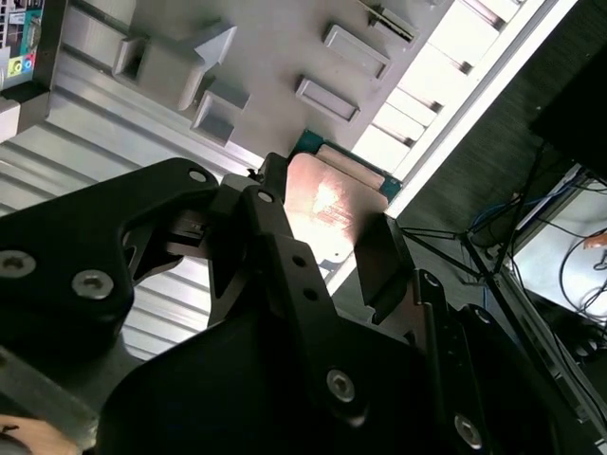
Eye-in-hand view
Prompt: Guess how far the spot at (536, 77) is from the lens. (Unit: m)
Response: That's 1.104 meters.

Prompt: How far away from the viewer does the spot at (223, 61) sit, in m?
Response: The depth is 0.319 meters.

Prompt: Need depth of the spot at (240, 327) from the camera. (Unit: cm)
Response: Roughly 7.3 centimeters from the viewpoint.

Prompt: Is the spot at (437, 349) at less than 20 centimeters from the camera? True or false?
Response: true

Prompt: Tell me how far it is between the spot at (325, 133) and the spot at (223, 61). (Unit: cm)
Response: About 11.0 centimeters, straight-line.

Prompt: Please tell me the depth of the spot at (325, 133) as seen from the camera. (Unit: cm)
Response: Estimated at 35.4 centimeters.

